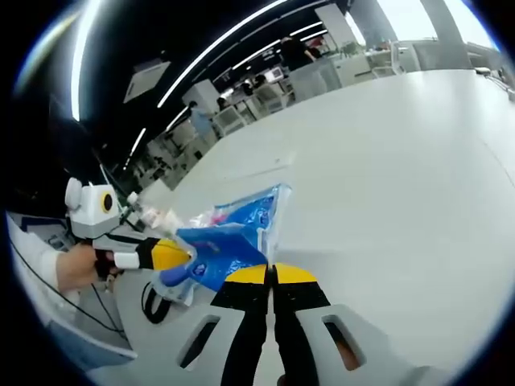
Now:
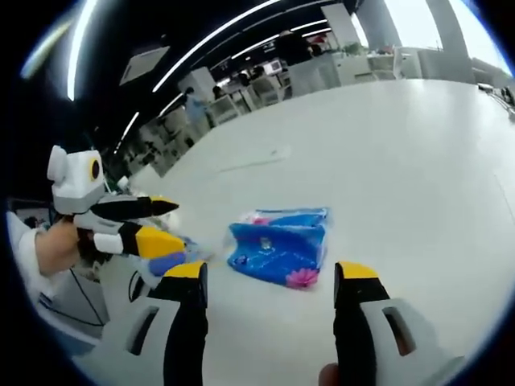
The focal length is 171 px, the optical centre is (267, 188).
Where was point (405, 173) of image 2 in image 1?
[408, 169]
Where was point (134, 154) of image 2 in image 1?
[144, 170]
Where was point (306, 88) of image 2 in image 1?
[309, 92]
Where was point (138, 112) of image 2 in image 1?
[144, 128]
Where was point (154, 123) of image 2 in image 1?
[162, 138]
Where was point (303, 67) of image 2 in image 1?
[304, 72]
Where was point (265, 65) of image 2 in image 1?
[266, 73]
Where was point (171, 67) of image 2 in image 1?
[174, 81]
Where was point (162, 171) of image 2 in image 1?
[173, 185]
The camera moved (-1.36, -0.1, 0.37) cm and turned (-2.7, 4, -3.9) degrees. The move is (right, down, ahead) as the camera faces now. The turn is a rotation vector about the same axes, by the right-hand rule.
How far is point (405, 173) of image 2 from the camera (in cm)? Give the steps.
Match in image 1: (408, 169)
Lens distortion: too large to triangulate
Depth by eye ≈ 20.2 cm
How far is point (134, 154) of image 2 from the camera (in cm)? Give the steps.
Match in image 1: (144, 170)
Lens distortion: too large to triangulate
Depth by eye ≈ 395.1 cm
